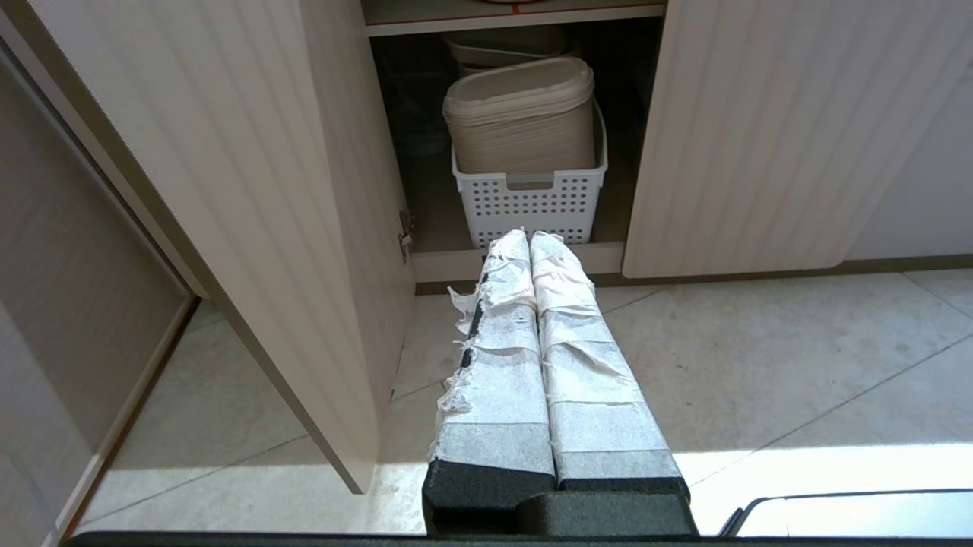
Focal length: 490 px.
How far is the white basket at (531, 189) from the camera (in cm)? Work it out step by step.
Real size ≈ 24.8 cm
Edge pixels: (463, 208), (606, 169)
Apparent size = √((606 − 463)² + (208 − 169)²) = 148 px
Distance = focal length × real size / apparent size = 490 × 24.8 / 148 = 82.1 cm
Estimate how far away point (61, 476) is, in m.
0.692
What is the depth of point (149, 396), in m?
0.858
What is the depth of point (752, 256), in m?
0.882
